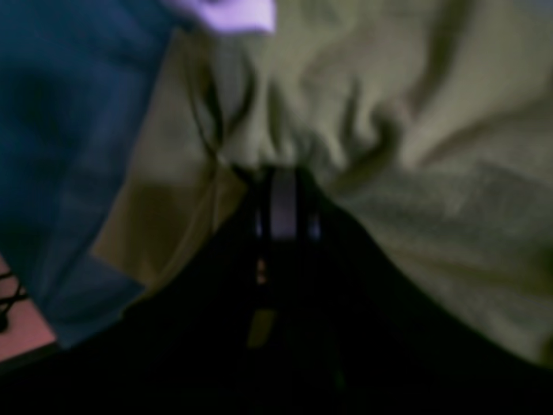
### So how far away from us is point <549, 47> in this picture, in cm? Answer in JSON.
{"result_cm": 12.1}

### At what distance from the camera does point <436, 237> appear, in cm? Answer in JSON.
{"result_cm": 11.4}

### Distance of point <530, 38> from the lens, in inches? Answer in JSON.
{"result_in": 4.8}

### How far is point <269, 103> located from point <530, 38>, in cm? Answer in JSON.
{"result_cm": 11.0}

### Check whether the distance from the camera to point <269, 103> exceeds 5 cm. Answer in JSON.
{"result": true}

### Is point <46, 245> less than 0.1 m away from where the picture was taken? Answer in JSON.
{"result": false}

